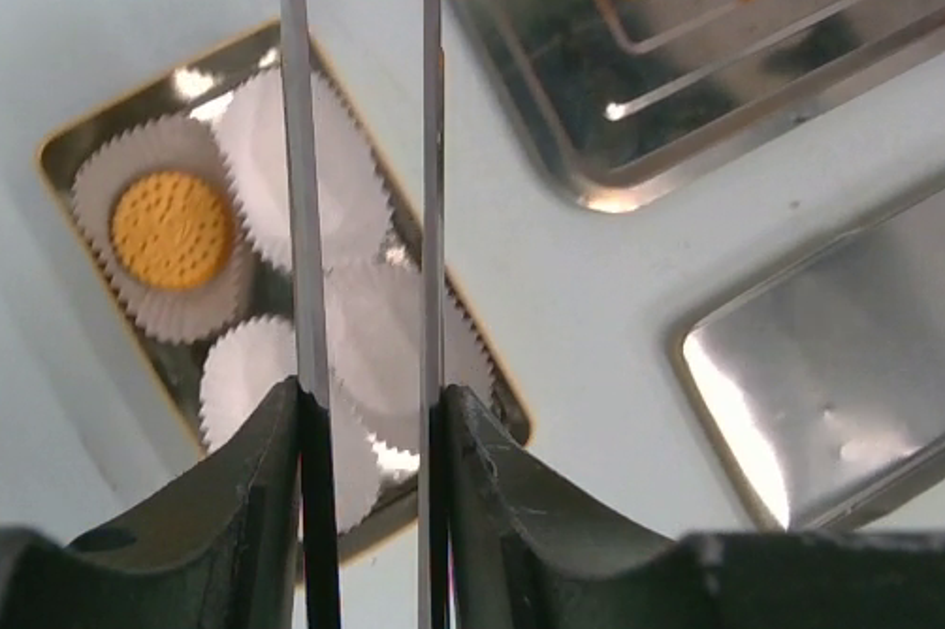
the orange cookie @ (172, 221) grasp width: 5 centimeters
